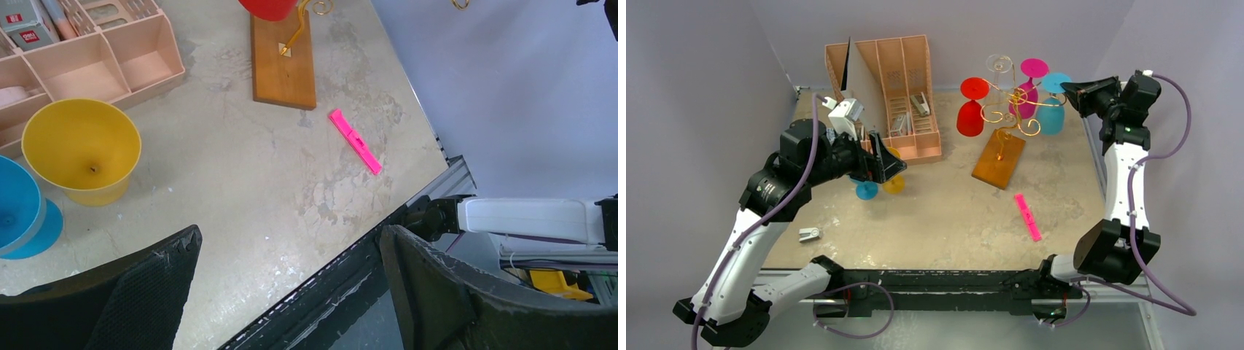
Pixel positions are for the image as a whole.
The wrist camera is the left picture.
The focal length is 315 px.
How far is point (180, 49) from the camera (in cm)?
49.9
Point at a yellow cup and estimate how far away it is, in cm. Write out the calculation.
Pixel: (80, 150)
Opposite edges: (55, 185), (114, 105)
Size in the image = √((114 − 55)² + (185 − 105)²) = 99 px
Real size ≈ 9.5 cm
Distance from the camera = focal length × real size ÷ size in the image = 315 × 9.5 ÷ 99 = 30.2 cm
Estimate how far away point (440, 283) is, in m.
0.095
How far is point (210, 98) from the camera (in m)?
0.509
